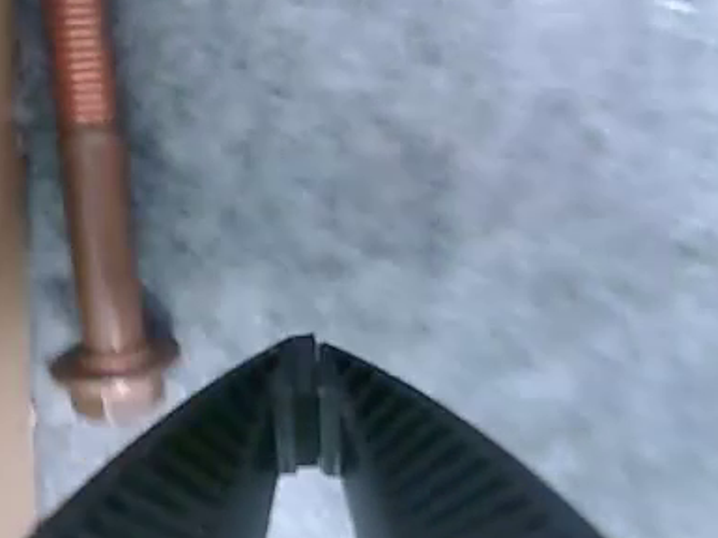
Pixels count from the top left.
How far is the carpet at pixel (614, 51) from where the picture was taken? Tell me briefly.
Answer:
The depth is 12.0 cm.
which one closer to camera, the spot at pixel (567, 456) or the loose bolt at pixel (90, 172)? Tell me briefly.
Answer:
the loose bolt at pixel (90, 172)
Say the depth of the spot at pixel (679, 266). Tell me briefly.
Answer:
Estimated at 13.2 cm.
